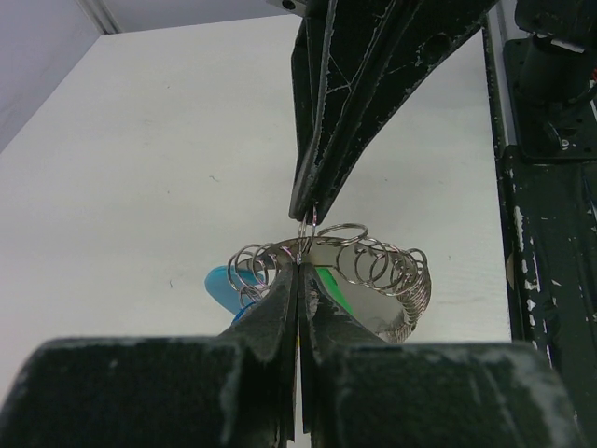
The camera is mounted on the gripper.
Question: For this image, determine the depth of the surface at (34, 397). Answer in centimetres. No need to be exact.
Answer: I'd estimate 3 centimetres.

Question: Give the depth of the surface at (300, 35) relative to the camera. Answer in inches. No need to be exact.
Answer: I'd say 6 inches.

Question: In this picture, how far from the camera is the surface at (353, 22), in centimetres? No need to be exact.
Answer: Roughly 10 centimetres from the viewpoint.

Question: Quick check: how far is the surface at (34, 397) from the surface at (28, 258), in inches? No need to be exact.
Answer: I get 19 inches.

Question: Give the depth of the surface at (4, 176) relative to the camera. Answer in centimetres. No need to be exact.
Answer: The camera is 52 centimetres from the surface at (4, 176).

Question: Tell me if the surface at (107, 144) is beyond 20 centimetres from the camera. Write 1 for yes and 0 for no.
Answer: 1

